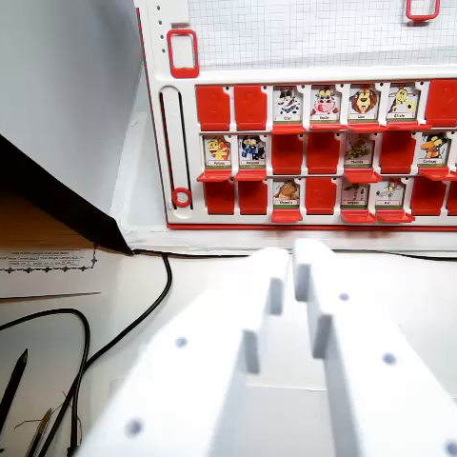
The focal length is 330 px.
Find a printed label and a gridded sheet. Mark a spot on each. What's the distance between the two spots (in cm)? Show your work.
Printed label: at (324, 95), depth ≈ 28.4 cm
Gridded sheet: at (244, 33), depth ≈ 26.6 cm
Difference across the image ≈ 8.0 cm
Depth difference = 28.4 - 26.6 = 1.8 cm
Total distance = sqrt(difference across the image^2 + depth difference^2) = sqrt(8.0^2 + 1.8^2) = 8.2 cm
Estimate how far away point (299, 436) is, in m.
0.269
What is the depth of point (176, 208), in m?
0.329
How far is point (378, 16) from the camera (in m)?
0.256
